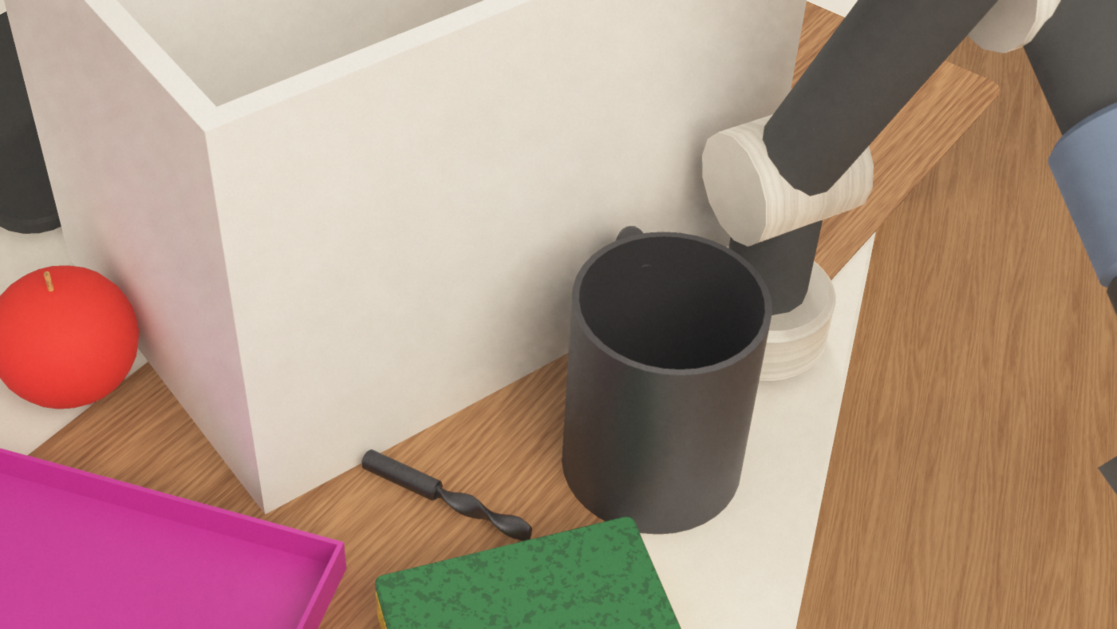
viewer distance to pixel (x=633, y=289): 0.71 m
pixel (x=582, y=324) camera depth: 0.65 m
the mug at (x=653, y=416)–pixel (x=264, y=158) distance: 0.19 m
distance from pixel (x=937, y=152) to pixel (x=582, y=324): 0.34 m
straight-line distance pixel (x=650, y=377) to pixel (x=276, y=251): 0.16 m
depth reading for the mug at (x=653, y=416): 0.65 m
pixel (x=264, y=158) z-depth: 0.58 m
